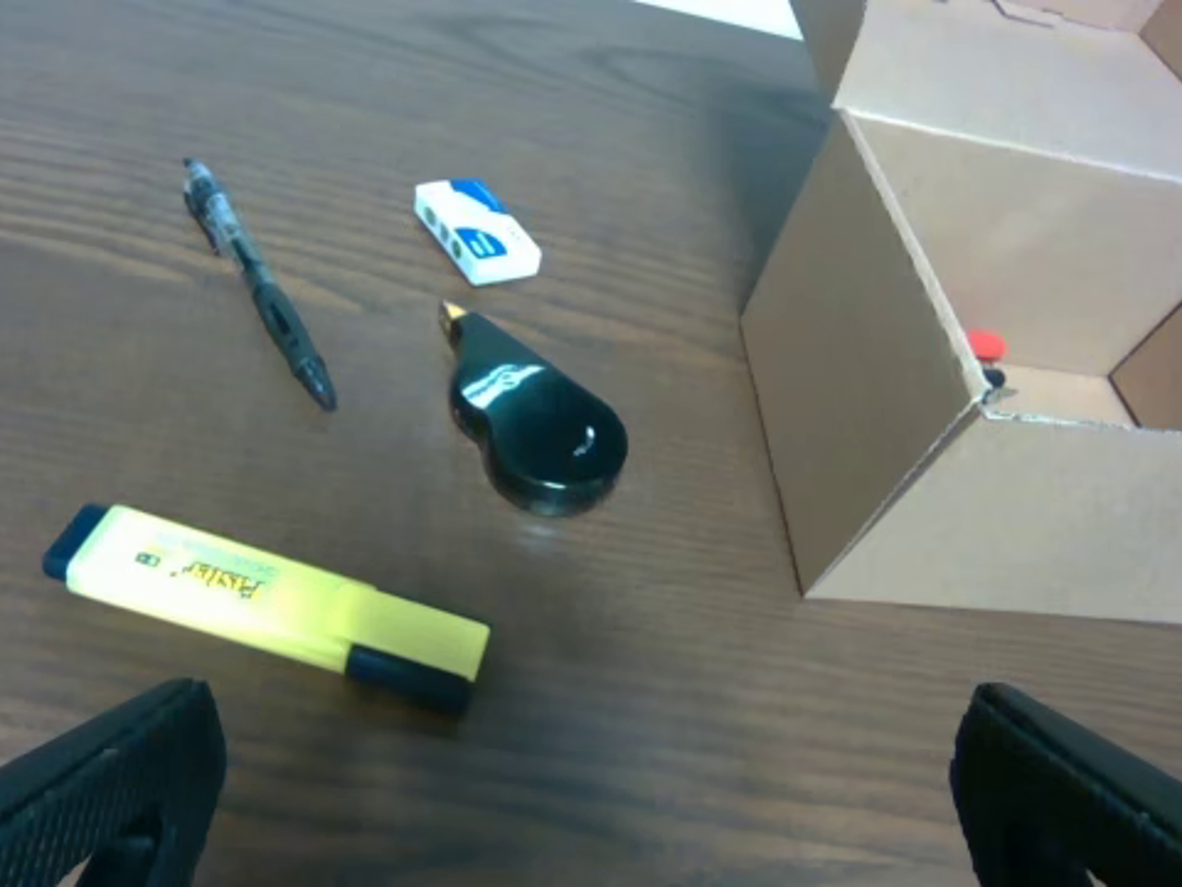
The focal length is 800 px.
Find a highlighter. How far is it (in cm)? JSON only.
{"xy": [129, 558], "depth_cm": 20.6}
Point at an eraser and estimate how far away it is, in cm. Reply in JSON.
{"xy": [486, 242], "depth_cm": 31.5}
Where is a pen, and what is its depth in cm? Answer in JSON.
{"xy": [208, 200], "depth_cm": 30.7}
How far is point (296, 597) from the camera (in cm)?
20.9
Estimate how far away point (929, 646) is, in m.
0.262
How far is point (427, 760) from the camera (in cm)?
20.5
